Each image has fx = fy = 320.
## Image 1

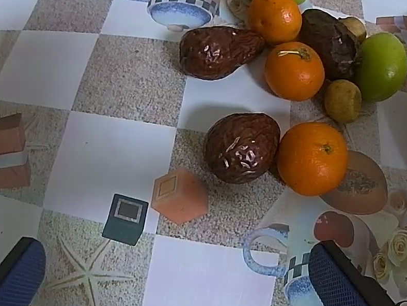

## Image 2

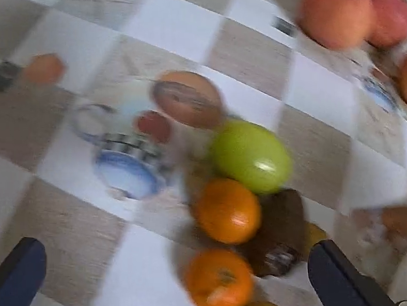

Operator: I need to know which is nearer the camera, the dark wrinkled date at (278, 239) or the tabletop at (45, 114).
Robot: The dark wrinkled date.
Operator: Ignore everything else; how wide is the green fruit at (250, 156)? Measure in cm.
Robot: 3.4 centimeters.
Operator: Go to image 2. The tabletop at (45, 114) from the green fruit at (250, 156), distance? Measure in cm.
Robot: 12.8 centimeters.
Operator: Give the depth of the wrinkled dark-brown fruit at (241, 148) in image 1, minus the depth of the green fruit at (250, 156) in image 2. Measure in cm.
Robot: -2.4 centimeters.
